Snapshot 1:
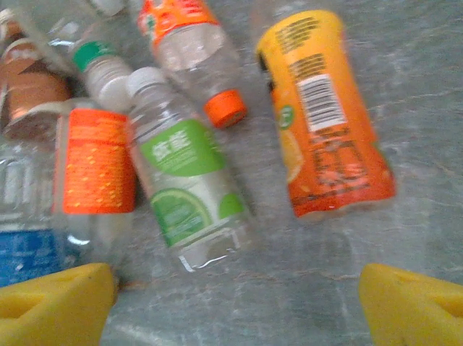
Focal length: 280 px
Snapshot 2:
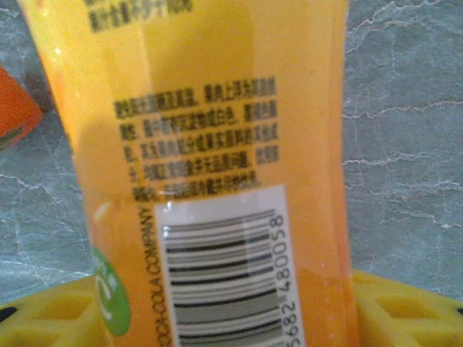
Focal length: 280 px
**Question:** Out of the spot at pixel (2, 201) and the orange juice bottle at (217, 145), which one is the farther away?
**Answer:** the spot at pixel (2, 201)

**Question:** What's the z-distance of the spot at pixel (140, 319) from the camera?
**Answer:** 5.1cm

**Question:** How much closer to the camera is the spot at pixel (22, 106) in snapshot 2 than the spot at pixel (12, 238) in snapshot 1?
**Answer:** 13.4cm

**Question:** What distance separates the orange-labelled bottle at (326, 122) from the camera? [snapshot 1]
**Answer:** 16.1cm

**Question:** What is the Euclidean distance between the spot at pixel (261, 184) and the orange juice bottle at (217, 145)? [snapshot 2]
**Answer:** 1.0cm

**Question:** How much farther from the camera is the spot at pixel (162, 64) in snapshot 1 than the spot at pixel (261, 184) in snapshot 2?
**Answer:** 16.7cm

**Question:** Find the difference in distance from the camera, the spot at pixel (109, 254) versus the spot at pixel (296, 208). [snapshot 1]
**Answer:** 6.7cm

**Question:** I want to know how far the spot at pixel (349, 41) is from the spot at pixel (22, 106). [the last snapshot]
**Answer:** 9.8cm

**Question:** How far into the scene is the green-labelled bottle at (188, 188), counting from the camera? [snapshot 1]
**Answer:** 17.9cm

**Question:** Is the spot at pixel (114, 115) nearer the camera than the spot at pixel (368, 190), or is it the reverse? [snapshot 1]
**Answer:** the spot at pixel (368, 190)

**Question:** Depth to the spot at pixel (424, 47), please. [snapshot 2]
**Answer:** 9.7cm

